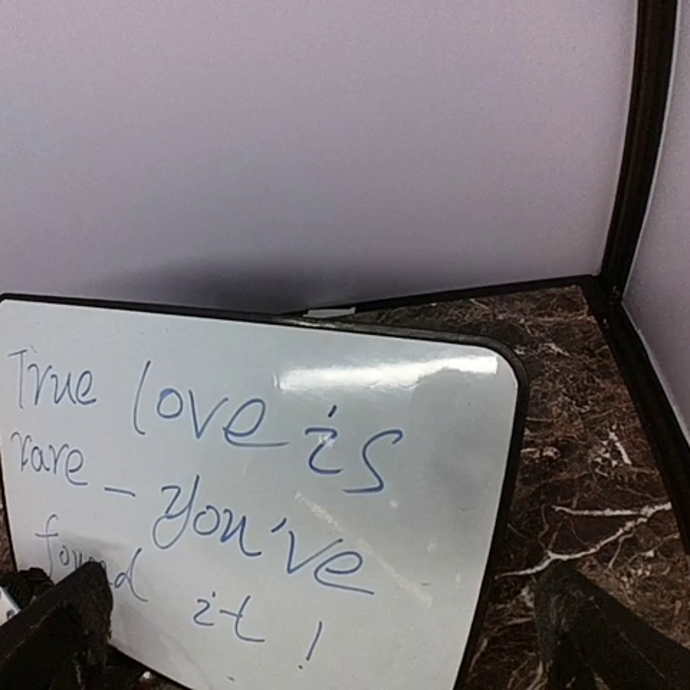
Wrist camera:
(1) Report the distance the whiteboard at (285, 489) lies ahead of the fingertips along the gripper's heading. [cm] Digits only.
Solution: 14.1
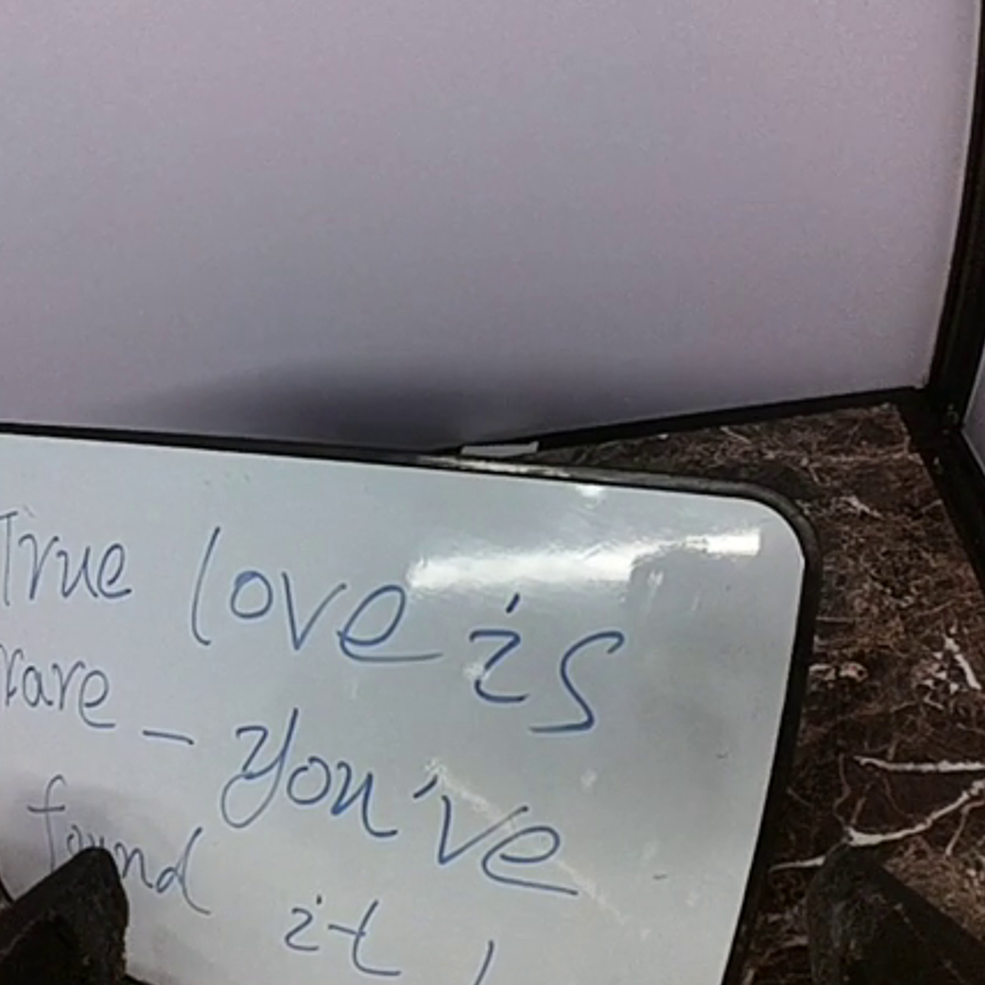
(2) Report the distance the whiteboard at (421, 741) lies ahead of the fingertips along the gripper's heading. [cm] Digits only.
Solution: 14.4
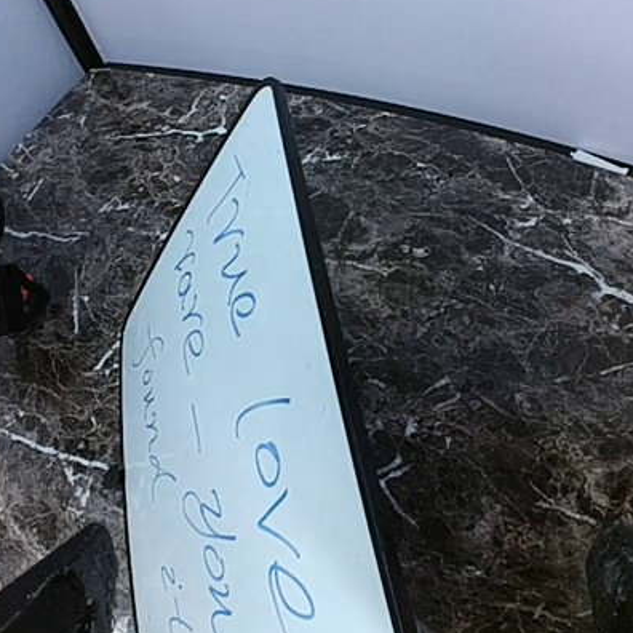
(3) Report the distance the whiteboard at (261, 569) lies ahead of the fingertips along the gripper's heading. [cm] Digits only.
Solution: 7.2
